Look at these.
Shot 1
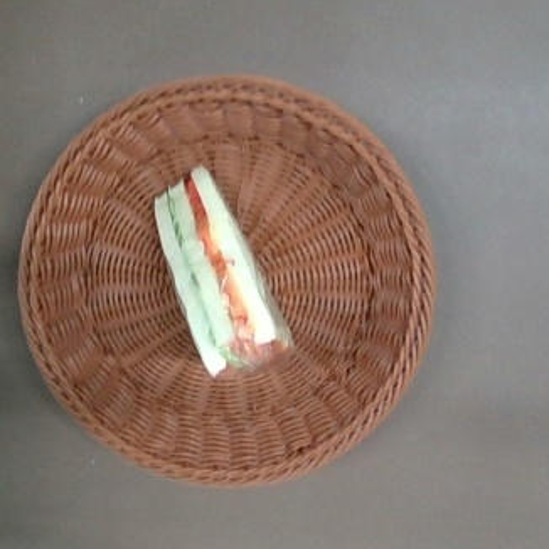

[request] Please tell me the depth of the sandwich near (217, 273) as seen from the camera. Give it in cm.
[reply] 41.3 cm.
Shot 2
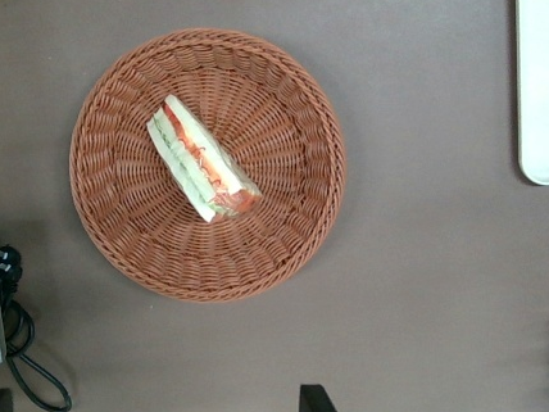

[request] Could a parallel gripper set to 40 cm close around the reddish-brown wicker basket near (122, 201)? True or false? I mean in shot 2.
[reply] True.
